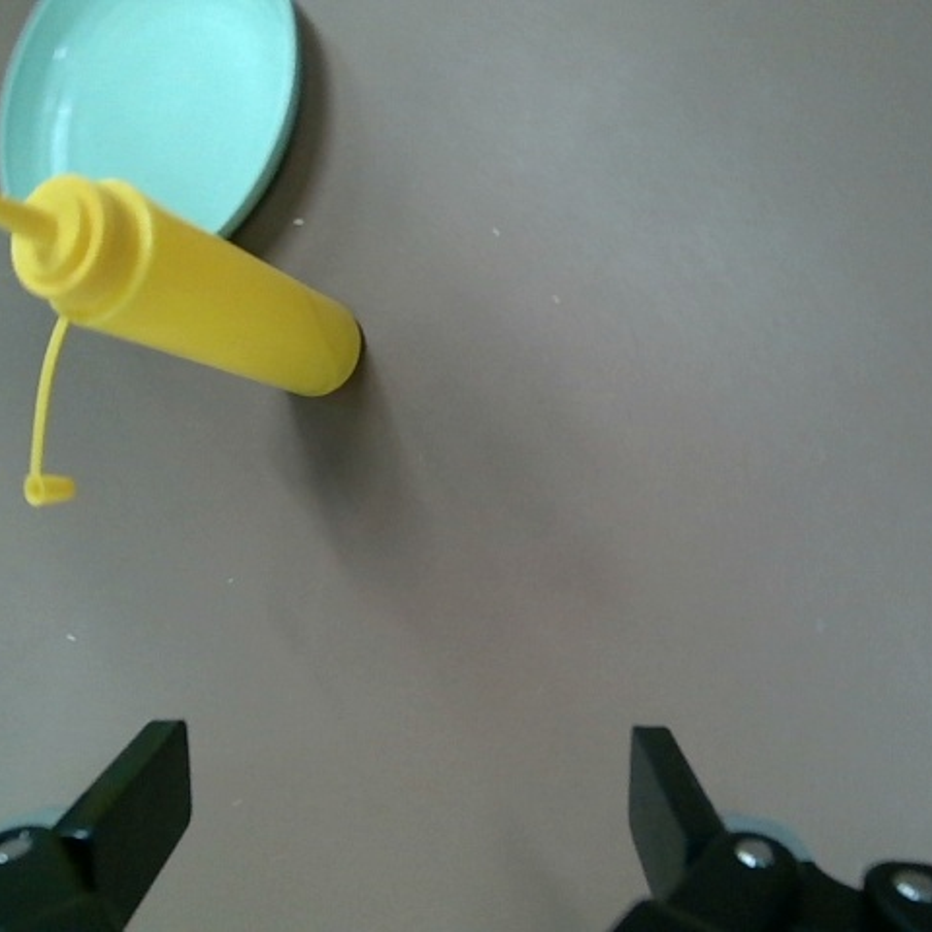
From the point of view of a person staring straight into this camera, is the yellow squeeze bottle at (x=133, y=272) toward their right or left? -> right
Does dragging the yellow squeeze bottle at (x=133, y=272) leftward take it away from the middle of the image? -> yes
